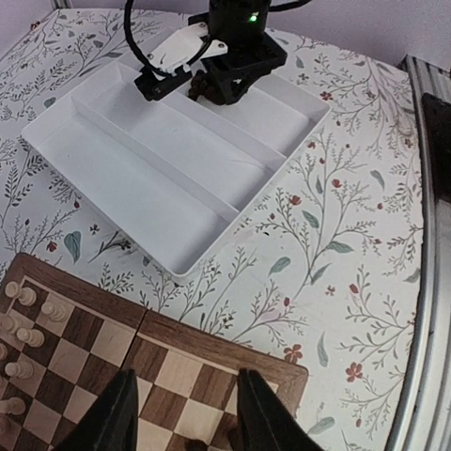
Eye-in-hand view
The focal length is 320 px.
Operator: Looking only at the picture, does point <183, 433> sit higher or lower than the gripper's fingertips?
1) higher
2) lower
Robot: 2
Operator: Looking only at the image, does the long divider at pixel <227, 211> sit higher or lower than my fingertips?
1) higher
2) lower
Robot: 1
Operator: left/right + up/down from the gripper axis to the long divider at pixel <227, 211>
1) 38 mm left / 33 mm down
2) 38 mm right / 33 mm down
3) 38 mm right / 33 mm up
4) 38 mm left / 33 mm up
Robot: 2
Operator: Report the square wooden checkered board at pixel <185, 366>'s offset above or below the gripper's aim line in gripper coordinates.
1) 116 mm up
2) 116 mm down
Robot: 2
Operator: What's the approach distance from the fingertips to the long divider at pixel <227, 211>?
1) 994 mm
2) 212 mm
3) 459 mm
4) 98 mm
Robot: 2
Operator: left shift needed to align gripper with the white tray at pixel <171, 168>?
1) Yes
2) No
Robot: 1
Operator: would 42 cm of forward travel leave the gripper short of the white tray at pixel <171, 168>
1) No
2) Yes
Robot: 1
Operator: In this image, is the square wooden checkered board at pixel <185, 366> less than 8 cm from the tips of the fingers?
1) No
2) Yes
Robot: 1
